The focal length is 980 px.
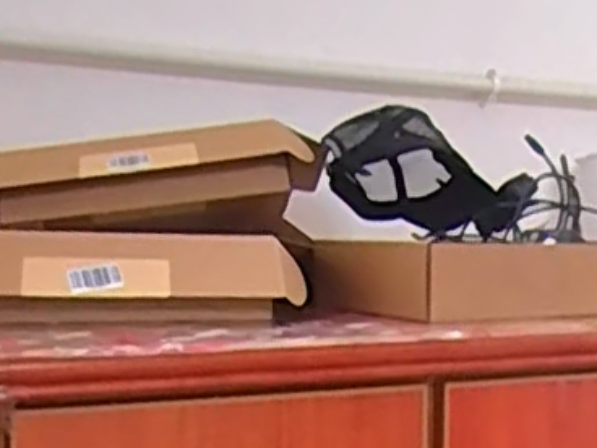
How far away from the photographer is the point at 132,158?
1.084 metres

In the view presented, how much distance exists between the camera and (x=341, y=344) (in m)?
0.842

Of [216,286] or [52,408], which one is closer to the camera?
[52,408]

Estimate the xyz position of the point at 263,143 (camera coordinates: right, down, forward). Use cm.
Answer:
(-4.0, -9.3, 113.1)

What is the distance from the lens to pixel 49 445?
770 millimetres

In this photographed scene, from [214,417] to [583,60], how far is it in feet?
4.393

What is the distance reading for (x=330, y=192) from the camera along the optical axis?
3.905 feet

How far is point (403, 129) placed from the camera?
115.4 cm

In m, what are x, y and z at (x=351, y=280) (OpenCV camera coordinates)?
(0.061, 0.064, 1.129)

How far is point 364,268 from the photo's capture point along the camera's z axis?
1116mm

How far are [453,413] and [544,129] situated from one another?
31.20 inches

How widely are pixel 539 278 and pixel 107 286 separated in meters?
0.452

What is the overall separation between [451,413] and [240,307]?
22.7 cm

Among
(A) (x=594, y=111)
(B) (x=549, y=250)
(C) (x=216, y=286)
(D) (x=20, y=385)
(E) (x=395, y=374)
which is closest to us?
(D) (x=20, y=385)

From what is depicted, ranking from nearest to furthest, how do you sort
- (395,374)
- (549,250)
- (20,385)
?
(20,385)
(395,374)
(549,250)

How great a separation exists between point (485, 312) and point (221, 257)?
277mm

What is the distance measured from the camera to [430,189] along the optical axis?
1223 millimetres

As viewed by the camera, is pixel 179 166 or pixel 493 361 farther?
pixel 179 166

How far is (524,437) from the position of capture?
92.9 cm

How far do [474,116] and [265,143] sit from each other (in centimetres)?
49.8

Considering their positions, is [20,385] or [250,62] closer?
[20,385]

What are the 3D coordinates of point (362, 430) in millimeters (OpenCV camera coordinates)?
(56, 181, 857)

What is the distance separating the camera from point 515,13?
1.879 metres
